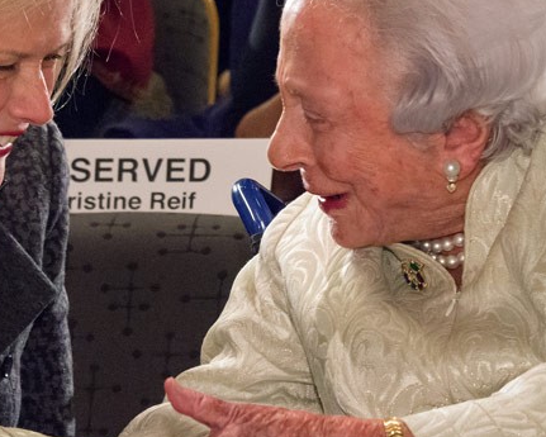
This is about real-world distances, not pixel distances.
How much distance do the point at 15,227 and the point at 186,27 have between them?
1346 millimetres

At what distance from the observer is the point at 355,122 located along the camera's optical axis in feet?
5.52

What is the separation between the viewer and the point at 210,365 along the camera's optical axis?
183 cm

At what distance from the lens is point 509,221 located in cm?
168

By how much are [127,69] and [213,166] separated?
1.39ft

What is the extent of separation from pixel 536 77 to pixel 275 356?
44 cm

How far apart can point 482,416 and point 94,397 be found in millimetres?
798

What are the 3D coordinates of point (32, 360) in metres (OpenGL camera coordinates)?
(-0.29, -0.17, -1.87)

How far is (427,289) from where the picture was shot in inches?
67.9

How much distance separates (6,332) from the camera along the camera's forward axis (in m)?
1.76

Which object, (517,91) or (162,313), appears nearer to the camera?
(517,91)

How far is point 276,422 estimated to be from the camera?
4.83 feet

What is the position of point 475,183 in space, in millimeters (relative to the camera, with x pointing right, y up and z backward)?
(214, 37, -1693)

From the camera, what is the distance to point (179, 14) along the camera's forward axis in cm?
311

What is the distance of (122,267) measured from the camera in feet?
7.15

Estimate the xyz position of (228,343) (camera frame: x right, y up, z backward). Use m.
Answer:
(-0.05, -0.15, -1.86)

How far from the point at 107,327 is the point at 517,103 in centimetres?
73

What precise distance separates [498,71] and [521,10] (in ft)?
0.22

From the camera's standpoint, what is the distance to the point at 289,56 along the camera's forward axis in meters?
1.71
